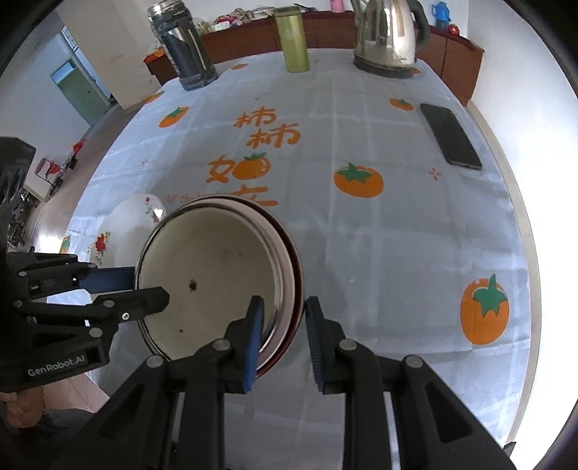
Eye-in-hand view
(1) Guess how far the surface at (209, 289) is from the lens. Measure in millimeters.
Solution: 167 mm
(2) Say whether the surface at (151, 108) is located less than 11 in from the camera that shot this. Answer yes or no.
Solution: no
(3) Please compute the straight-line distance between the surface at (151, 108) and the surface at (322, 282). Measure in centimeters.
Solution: 74.9 cm
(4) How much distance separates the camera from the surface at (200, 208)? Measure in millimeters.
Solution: 136 mm
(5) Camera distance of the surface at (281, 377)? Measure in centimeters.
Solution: 18.8 cm
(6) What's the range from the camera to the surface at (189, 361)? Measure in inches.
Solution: 2.8 in
